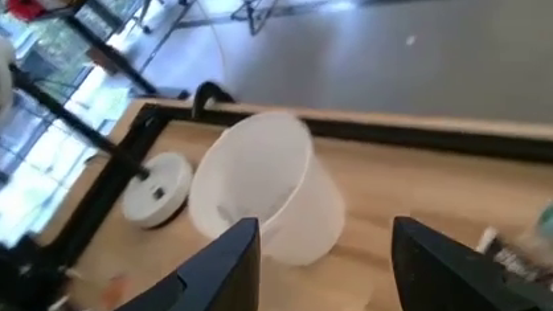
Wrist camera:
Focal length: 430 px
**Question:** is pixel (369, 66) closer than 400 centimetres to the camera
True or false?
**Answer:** true

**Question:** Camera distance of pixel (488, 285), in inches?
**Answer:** 2.6

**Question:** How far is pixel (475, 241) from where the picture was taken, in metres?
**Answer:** 0.385

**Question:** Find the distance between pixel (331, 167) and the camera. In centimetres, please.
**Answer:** 53.1

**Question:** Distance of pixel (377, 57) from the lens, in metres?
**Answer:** 1.969

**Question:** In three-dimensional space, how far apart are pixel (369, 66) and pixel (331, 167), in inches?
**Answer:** 60.6

